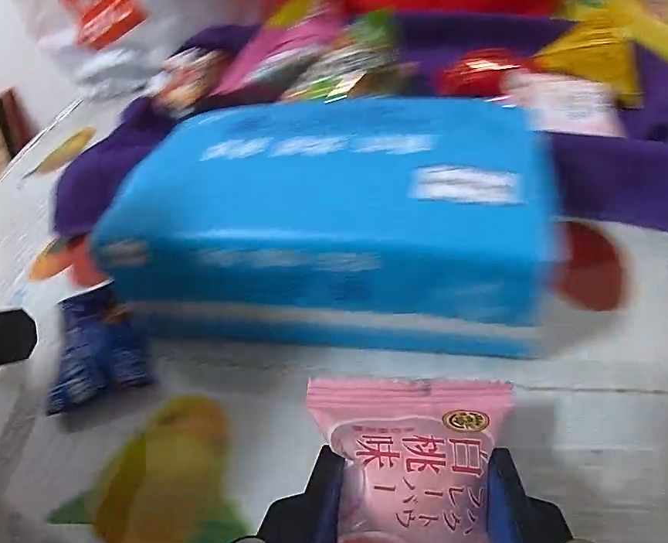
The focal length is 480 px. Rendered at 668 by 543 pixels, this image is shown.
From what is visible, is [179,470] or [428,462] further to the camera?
[179,470]

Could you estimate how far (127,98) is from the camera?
42.7cm

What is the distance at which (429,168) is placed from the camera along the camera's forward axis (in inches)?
5.39

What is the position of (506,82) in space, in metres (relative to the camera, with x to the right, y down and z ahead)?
(0.095, -0.113, 0.249)

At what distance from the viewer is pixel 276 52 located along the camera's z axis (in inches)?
9.64

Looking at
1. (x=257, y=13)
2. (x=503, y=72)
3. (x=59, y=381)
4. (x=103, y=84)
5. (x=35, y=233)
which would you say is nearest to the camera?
(x=59, y=381)

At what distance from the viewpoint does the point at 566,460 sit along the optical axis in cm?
12.3

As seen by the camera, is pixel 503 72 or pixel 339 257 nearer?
pixel 339 257

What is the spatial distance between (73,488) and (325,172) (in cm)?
14.2

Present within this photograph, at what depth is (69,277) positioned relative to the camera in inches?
9.31

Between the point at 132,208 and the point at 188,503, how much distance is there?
101mm

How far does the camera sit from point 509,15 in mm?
318

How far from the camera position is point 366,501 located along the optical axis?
9.7 cm

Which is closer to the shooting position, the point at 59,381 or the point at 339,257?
the point at 339,257

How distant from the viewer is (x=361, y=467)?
0.338 feet

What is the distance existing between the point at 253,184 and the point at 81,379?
100 millimetres

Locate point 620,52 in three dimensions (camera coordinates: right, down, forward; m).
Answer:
(0.162, -0.140, 0.226)

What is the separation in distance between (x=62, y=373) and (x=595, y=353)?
0.202 meters

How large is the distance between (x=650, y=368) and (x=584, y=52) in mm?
208

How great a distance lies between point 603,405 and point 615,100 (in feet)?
0.674

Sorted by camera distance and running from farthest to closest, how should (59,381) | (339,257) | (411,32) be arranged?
(411,32) → (59,381) → (339,257)

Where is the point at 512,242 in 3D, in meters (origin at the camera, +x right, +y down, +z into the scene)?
(0.045, -0.008, 0.116)

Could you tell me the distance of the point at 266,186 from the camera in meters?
0.146
